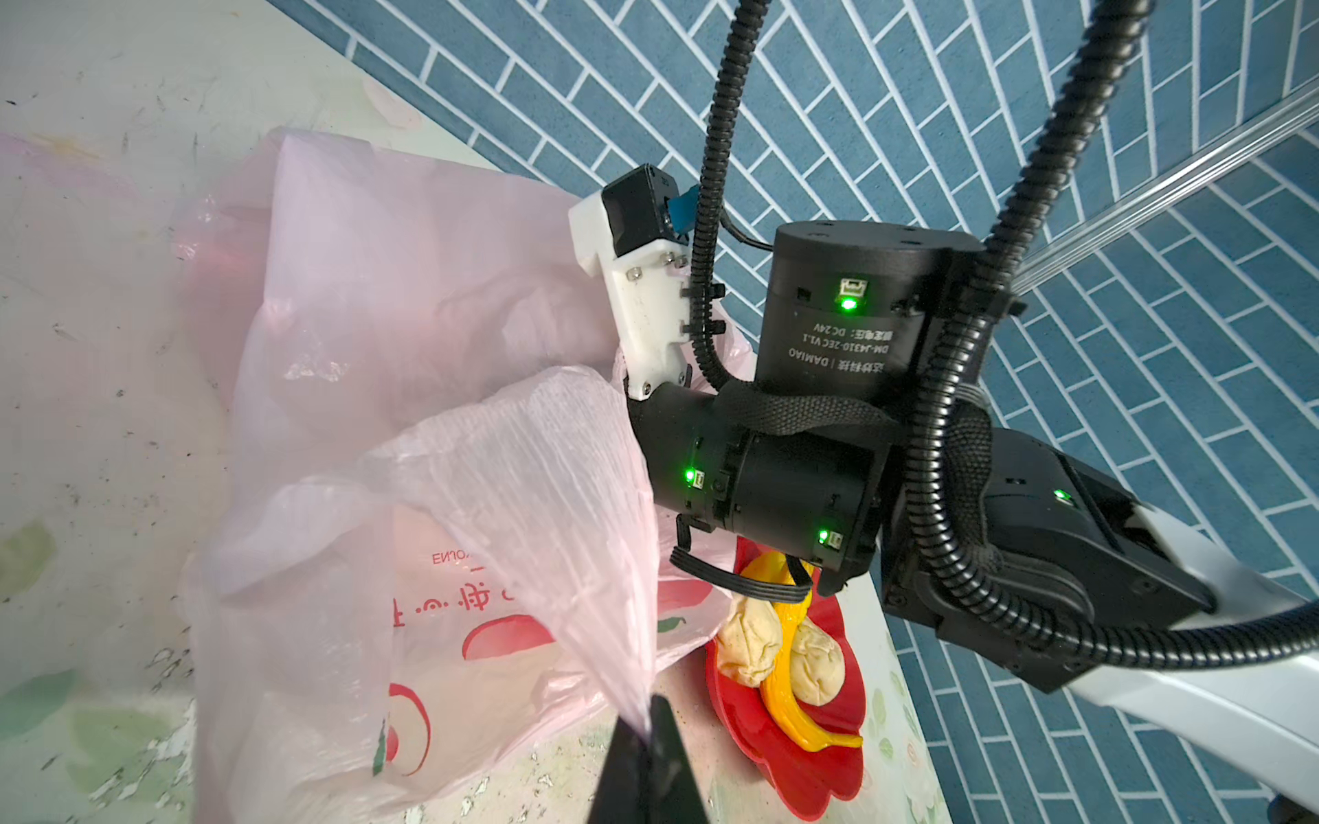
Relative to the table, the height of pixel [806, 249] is 10.7in.
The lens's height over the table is 11.7in.
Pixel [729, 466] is 8.1in above the table.
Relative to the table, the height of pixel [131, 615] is 0.0in.
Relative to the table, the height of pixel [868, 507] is 9.6in.
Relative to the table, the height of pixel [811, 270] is 10.6in.
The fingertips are 8.5in off the table.
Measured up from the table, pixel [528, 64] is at 3.7in.
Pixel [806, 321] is 10.3in above the table.
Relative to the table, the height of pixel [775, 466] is 8.7in.
